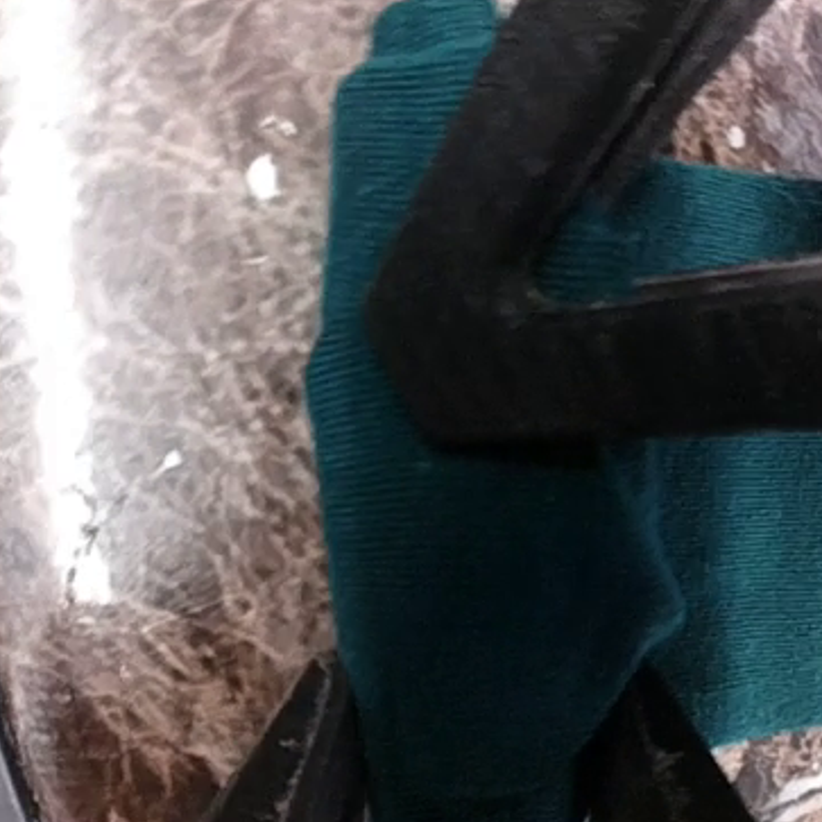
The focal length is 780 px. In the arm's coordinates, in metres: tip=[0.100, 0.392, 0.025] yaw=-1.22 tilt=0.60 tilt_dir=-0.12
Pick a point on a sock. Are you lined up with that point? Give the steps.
Sock: at (786, 535)
Where the gripper would land if lowered vertically: (479, 697)
Error right in the image ~ 0.046 m
Error up in the image ~ 0.013 m
Image right, in the arm's axes = (cos(yaw), sin(yaw)) = (cos(-1.22), sin(-1.22)) = (0.344, -0.939)
Image up, in the arm's axes = (-sin(yaw), cos(yaw)) = (0.939, 0.344)
Move = error right * image right + error up * image up = 0.046 * (0.344, -0.939) + 0.013 * (0.939, 0.344) = (0.028, -0.039) m
New position = tip + move = (0.100, 0.392) + (0.028, -0.039) = (0.128, 0.353) m
Distance to move = sqrt(0.028**2 + (-0.039)**2) = 0.048 m
Lined up (within 0.02 m)? 0.048 >= 0.02, so no
